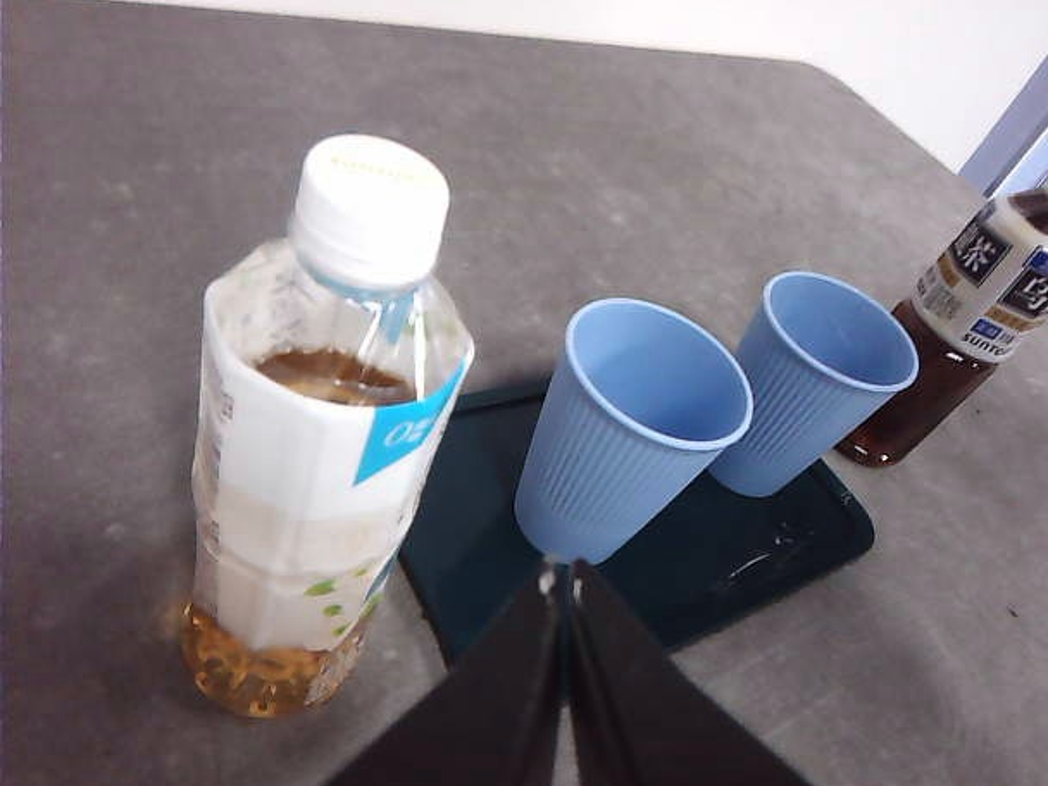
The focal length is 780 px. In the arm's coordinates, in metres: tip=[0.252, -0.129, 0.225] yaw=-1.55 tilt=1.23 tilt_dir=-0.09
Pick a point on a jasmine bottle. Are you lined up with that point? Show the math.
Jasmine bottle: at (318, 430)
Spot straight below the gripper: below the picture
Error right in the picture: about -0.049 m
Error up in the picture: about 0.053 m
Picture right, in the arm's axes = (cos(yaw), sin(yaw)) = (cos(-1.55), sin(-1.55)) = (0.021, -1.000)
Picture up, in the arm's axes = (-sin(yaw), cos(yaw)) = (1.000, 0.021)
Move = error right * picture right + error up * picture up = -0.049 * (0.021, -1.000) + 0.053 * (1.000, 0.021) = (0.052, 0.050) m
New position = tip + move = (0.252, -0.129) + (0.052, 0.050) = (0.304, -0.079) m
Distance to move = sqrt(0.052^2 + 0.050^2) = 0.072 m
Lined up (within 0.02 m)? 0.072 >= 0.02, so no
